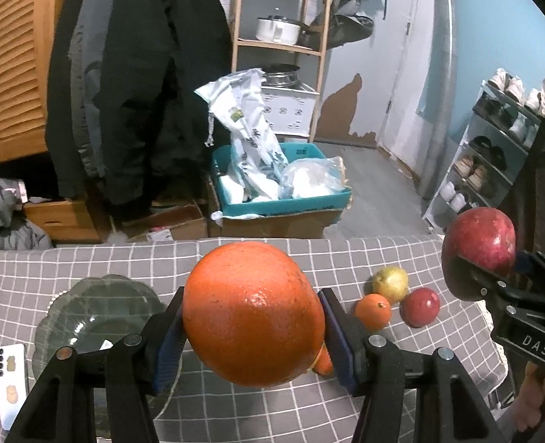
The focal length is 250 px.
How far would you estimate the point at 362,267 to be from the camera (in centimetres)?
45.3

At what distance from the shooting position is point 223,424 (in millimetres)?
214

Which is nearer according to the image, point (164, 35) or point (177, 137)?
point (164, 35)

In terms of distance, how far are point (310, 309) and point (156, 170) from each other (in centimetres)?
67.5

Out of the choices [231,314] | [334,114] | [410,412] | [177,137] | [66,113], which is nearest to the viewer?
[231,314]

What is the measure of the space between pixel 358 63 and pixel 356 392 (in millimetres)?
1841

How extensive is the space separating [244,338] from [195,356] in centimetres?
25.9

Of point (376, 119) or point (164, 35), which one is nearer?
point (164, 35)

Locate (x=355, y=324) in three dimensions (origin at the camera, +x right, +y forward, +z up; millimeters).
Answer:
(32, 85, -39)

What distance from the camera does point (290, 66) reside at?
2.696ft

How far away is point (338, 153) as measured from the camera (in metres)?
1.690

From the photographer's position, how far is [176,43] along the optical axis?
435 millimetres

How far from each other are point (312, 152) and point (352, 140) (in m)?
1.207

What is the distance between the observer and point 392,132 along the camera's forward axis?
1.718 m

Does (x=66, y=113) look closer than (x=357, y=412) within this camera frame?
No

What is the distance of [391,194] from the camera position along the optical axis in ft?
4.620

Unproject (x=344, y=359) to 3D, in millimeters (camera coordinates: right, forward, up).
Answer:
(25, 73, -46)

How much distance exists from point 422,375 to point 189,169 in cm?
68.7

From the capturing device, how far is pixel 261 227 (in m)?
0.625

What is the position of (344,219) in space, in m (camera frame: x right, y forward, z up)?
(0.341, 1.149, 0.011)

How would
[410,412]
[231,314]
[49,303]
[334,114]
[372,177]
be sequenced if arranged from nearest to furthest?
[231,314], [410,412], [49,303], [372,177], [334,114]

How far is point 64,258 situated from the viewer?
0.336 meters

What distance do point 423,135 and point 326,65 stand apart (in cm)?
98.5
